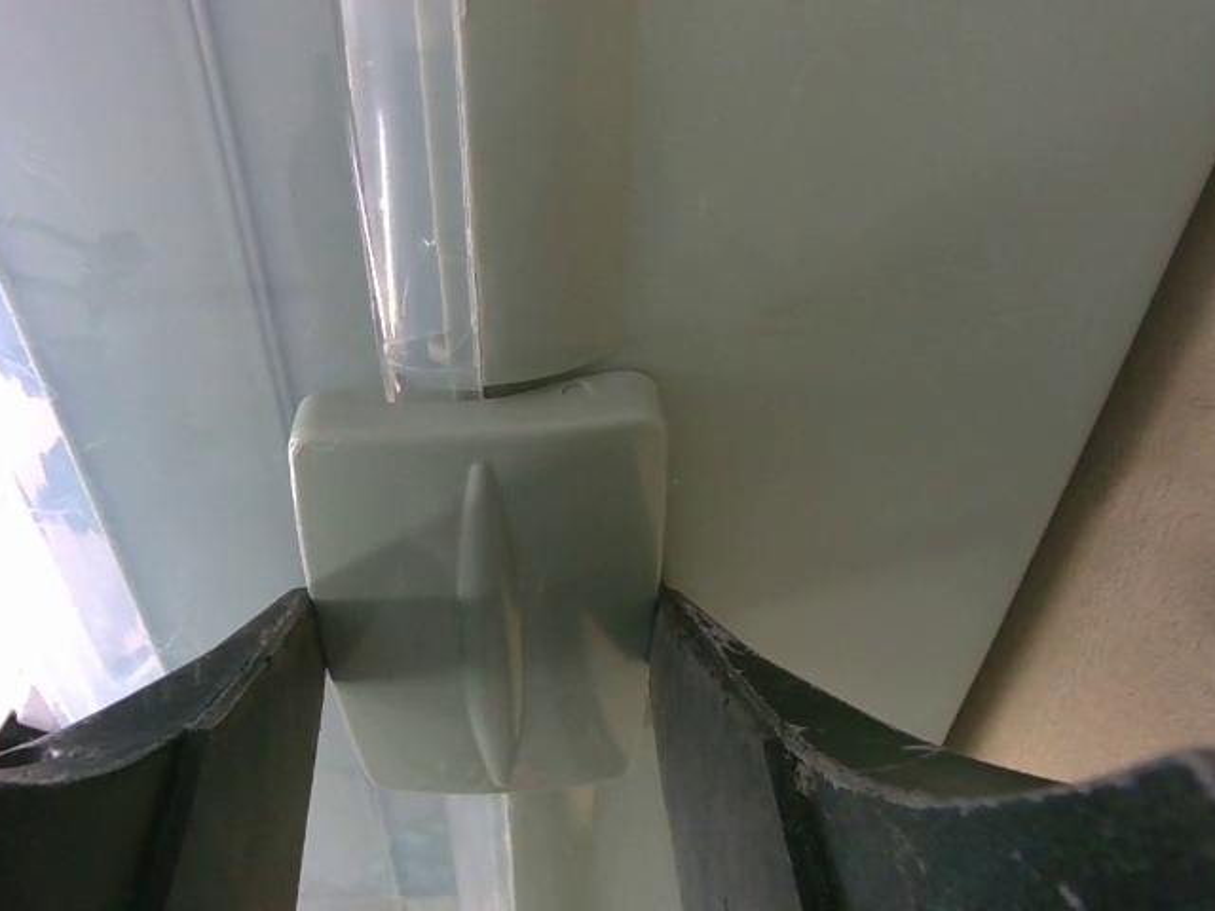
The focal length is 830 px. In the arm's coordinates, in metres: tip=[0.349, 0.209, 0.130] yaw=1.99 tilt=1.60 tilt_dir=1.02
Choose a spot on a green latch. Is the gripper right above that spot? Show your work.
Green latch: at (479, 553)
Going straight down, the gripper lands at: (1148, 611)
Gap right in the picture ~ -0.026 m
Gap up in the picture ~ -0.009 m (measured parallel to the ground, though from here the point appears above the landing spot)
Picture right, in the arm's axes = (cos(yaw), sin(yaw)) = (cos(1.99), sin(1.99)) = (-0.407, 0.913)
Picture up, in the arm's axes = (-sin(yaw), cos(yaw)) = (-0.913, -0.407)
Move = gap right * picture right + gap up * picture up = -0.026 * (-0.407, 0.913) + (-0.009) * (-0.913, -0.407) = (0.019, -0.020) m
New position = tip + move = (0.349, 0.209) + (0.019, -0.020) = (0.368, 0.189) m
Distance to move = sqrt(0.019**2 + (-0.020)**2) = 0.028 m
Lined up (within 0.02 m)? 0.028 >= 0.02, so no
